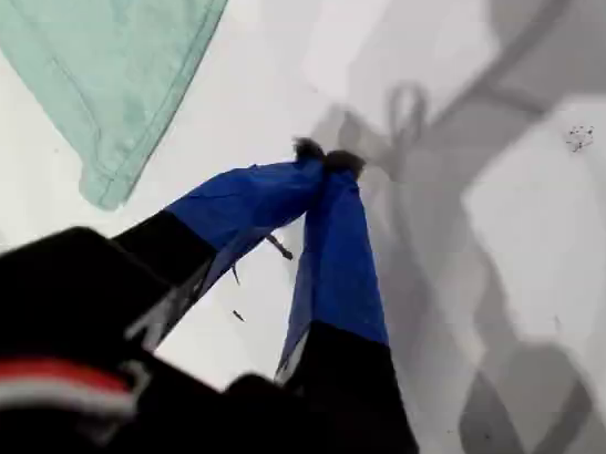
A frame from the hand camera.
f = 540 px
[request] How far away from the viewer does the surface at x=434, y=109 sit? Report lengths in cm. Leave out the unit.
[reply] 16.8
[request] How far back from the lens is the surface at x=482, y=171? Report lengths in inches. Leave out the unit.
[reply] 6.4
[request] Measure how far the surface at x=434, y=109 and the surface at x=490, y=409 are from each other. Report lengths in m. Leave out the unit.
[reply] 0.098
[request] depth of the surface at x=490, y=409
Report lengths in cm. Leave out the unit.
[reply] 17.6
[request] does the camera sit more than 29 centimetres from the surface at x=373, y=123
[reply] No
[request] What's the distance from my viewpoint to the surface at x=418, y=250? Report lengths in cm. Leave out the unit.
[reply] 18.1
